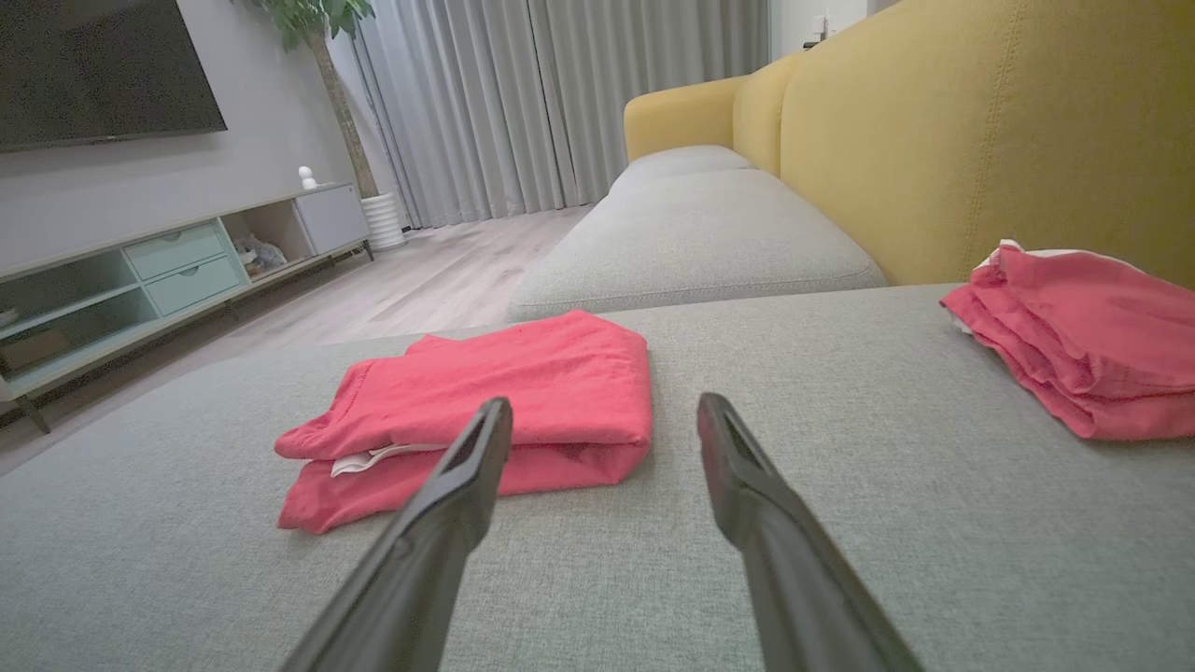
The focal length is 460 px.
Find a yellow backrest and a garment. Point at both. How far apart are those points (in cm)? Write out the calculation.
Yellow backrest: at (990, 118), depth ≈ 46.5 cm
Garment: at (562, 362), depth ≈ 27.6 cm
Difference in the image plane ≈ 50.7 cm
Depth difference = 46.5 - 27.6 = 18.9 cm
Straight-line distance = √(difference in the image plane² + depth difference²) = √(50.7² + 18.9²) = 54.1 cm
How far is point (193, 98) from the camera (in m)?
2.114
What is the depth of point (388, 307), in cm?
198.2
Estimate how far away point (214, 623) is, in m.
0.211
